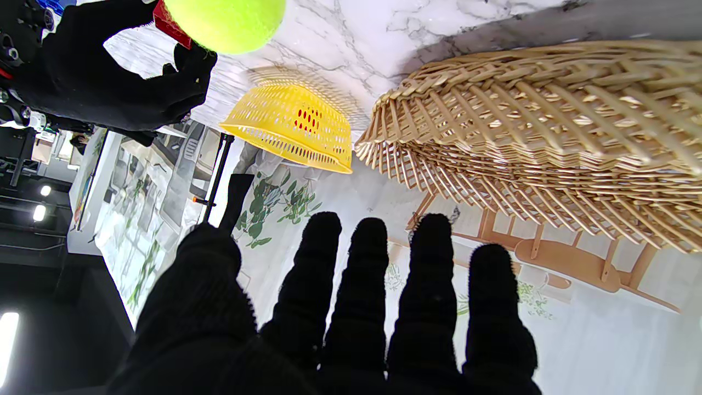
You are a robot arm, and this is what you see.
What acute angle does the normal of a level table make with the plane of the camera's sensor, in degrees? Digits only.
6
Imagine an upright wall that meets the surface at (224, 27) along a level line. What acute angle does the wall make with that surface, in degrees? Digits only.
64
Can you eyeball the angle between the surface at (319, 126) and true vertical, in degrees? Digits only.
18
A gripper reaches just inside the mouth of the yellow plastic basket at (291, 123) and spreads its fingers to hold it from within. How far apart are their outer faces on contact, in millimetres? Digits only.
163
